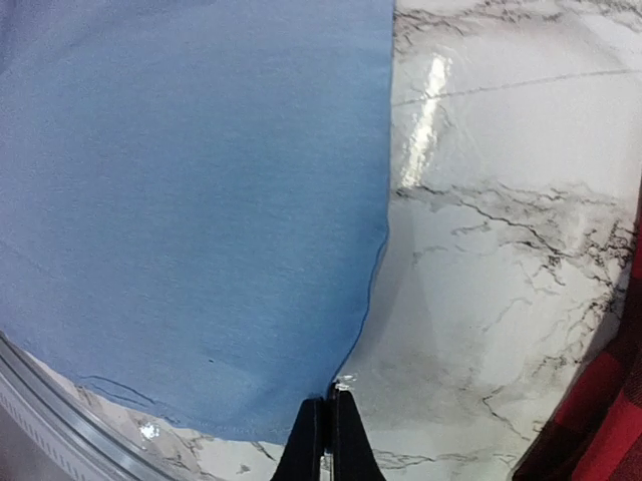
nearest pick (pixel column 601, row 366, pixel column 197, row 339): Pixel column 601, row 366.
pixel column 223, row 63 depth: 15 centimeters.
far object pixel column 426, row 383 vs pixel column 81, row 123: Pixel column 81, row 123.
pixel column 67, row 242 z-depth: 18 centimeters.
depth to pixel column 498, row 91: 12 centimeters.
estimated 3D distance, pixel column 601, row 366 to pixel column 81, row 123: 31 centimeters.
